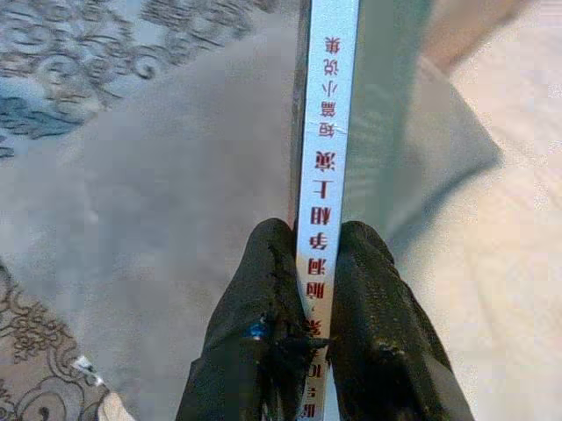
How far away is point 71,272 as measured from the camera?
20.3 centimetres

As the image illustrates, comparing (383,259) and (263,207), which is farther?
(263,207)

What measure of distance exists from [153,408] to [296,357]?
17.8 cm

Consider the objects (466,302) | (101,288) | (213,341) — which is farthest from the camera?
(466,302)

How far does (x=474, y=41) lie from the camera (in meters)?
0.56

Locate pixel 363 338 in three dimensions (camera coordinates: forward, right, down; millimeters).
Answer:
(61, 14, 22)

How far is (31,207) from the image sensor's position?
0.22 meters

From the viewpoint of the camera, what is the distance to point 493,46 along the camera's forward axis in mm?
561

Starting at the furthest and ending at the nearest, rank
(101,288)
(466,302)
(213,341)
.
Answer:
(466,302) > (101,288) > (213,341)

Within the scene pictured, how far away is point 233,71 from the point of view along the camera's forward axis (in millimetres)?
256

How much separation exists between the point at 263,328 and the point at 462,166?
0.29m

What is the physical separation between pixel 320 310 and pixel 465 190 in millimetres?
296

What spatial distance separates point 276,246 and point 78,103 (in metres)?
0.27

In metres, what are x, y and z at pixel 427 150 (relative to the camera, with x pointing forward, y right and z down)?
(0.276, 0.115, -0.045)

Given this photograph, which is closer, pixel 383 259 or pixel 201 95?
pixel 383 259

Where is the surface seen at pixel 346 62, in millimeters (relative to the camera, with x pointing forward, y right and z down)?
(69, 13, -28)

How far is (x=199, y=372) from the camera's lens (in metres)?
0.06

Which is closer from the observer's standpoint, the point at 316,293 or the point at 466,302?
the point at 316,293

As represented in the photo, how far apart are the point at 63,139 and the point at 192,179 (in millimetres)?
104

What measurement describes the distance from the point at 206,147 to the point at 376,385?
0.622ft

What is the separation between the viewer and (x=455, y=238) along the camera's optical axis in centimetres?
31.6

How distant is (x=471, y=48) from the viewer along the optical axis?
0.56 m

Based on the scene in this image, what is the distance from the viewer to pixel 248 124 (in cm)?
23.4
